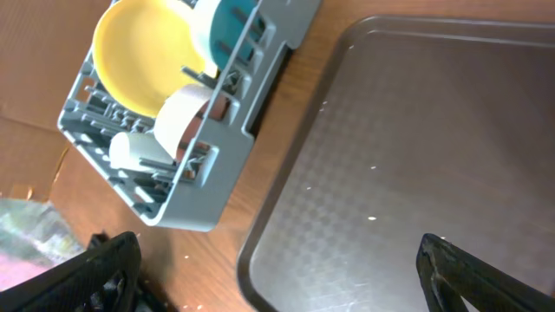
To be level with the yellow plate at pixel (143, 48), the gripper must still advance 15.4 inches.
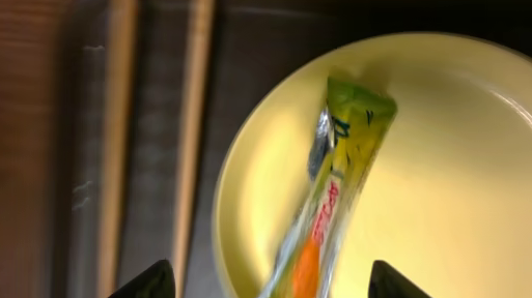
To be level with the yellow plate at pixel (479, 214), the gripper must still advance 2.8 inches.
